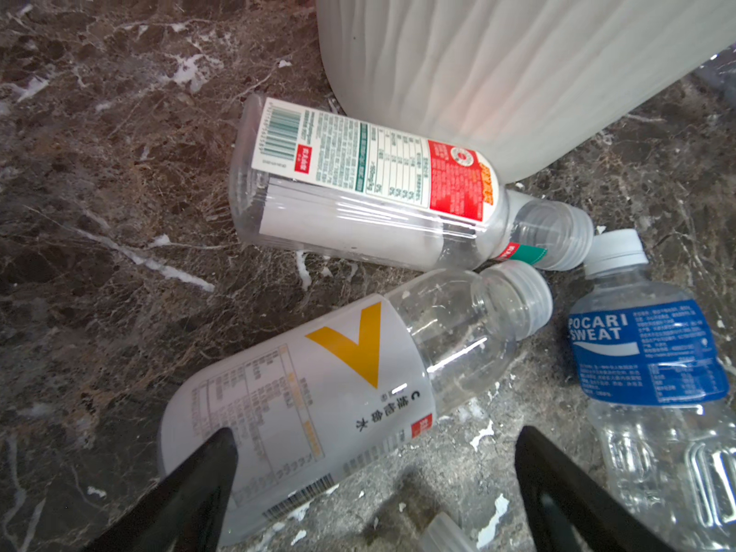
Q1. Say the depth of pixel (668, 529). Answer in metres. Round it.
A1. Around 0.15 m

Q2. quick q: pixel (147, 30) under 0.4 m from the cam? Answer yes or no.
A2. Yes

